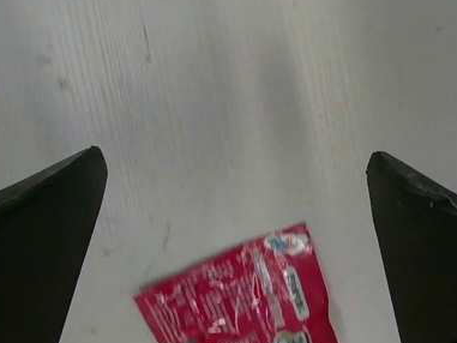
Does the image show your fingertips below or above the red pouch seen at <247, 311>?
above
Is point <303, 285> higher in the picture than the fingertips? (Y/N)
N
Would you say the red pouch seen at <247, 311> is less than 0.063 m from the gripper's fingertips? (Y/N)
N
